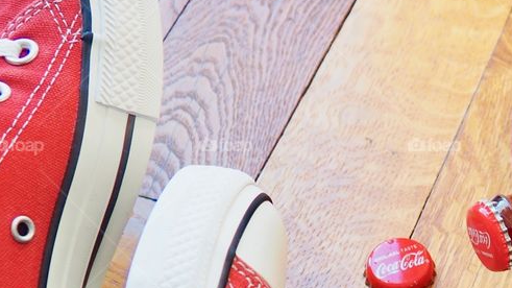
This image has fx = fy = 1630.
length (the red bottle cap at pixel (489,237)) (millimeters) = 30
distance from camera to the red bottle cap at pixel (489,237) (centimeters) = 67
